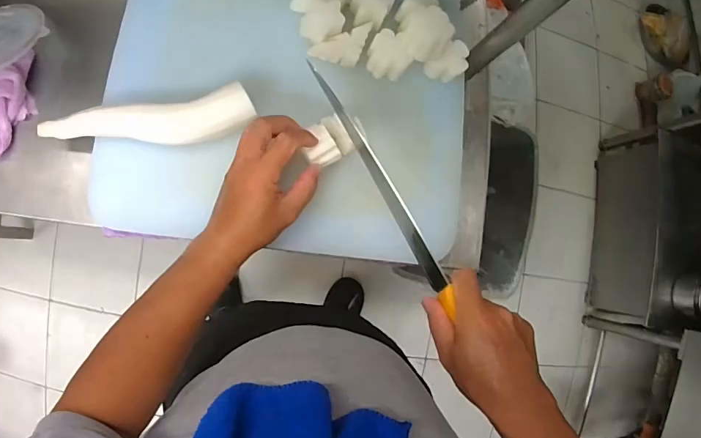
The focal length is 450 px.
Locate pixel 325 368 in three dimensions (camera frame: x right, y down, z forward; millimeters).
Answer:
(-19, 122, 357)

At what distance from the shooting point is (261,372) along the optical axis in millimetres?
356

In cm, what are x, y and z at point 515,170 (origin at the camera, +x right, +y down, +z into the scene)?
(36.7, -10.8, 95.1)

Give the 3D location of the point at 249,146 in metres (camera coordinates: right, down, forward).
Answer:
(-0.089, -0.066, 0.394)

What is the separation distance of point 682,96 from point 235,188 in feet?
6.22

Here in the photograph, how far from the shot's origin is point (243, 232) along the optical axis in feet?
1.25

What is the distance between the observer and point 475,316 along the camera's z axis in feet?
1.11

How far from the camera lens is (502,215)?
3.217 feet

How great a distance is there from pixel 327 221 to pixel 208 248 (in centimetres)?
12.9

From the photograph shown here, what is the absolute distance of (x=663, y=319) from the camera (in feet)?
3.45

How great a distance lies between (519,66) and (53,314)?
4.860ft

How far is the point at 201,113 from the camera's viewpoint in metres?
0.40

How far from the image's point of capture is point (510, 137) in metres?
0.98

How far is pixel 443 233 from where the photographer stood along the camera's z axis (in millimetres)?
464

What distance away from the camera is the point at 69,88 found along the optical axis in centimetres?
46.7
